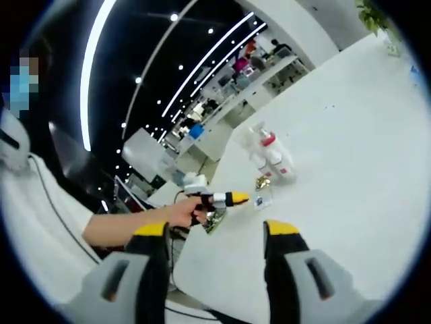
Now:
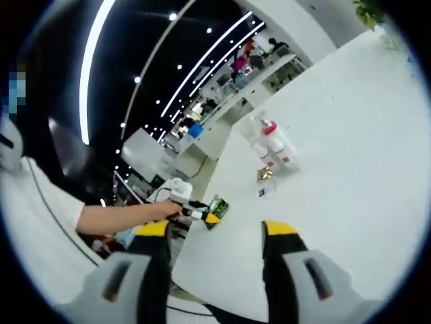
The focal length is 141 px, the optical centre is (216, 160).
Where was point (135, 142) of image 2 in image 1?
[135, 142]
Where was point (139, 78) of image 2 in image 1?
[140, 79]
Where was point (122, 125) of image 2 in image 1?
[123, 125]
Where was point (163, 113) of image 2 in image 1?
[164, 113]
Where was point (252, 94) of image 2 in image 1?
[253, 95]
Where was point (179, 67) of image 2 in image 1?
[180, 67]
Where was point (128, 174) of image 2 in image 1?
[128, 174]
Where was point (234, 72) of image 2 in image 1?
[236, 73]
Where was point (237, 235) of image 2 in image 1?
[234, 242]
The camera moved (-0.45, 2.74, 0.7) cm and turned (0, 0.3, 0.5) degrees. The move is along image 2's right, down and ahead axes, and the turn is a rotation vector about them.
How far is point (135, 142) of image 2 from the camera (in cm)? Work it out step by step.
Same point in image 1: (135, 142)
Lens distortion: too large to triangulate
Depth ≈ 420.2 cm
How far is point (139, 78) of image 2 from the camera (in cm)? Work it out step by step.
Same point in image 1: (140, 79)
Lens distortion: too large to triangulate
Depth ≈ 225.4 cm
